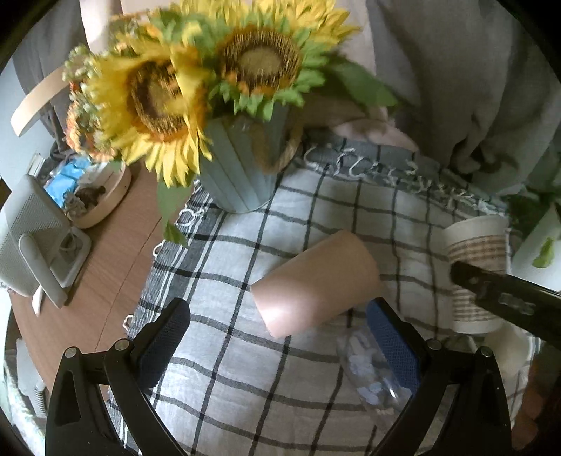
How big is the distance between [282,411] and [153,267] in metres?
0.234

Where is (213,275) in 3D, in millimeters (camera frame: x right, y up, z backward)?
(-76, -44, -245)

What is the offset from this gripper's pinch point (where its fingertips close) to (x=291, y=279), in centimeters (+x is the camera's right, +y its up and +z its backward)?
(1.2, 0.0, -4.6)

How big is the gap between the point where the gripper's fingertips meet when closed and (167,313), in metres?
0.067

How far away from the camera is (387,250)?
253 mm

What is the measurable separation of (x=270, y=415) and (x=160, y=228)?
0.288m

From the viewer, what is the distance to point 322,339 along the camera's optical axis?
0.202 m

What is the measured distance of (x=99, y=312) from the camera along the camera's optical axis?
22.0 cm

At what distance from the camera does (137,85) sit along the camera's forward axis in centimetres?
8.3

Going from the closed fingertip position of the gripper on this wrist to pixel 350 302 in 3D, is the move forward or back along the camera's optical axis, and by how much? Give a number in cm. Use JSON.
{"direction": "forward", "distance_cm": 4.4}

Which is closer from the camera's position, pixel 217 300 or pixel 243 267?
pixel 217 300

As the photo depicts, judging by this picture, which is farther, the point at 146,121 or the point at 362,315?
the point at 362,315

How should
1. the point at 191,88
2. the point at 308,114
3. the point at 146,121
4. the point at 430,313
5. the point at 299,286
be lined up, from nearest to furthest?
the point at 191,88, the point at 146,121, the point at 299,286, the point at 430,313, the point at 308,114

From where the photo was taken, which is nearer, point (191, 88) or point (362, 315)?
point (191, 88)

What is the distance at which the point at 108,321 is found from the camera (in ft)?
0.700

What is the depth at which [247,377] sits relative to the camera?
0.599 ft

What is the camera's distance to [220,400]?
6.62 inches

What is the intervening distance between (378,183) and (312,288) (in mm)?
230

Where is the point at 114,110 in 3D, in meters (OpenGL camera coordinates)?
(-0.101, 0.079, -0.087)

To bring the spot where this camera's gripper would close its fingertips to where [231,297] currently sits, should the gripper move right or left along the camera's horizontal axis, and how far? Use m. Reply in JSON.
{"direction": "left", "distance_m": 0.052}

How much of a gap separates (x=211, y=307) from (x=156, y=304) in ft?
0.243

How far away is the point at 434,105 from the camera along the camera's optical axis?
208mm

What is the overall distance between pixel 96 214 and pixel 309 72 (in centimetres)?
41.0

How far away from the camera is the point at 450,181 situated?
0.917 ft

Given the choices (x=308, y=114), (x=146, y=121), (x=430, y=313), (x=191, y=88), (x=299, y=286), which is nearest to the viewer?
(x=191, y=88)

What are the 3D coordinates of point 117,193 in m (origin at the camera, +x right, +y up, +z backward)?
(-0.301, 0.084, -0.317)

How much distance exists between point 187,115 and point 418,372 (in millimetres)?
142
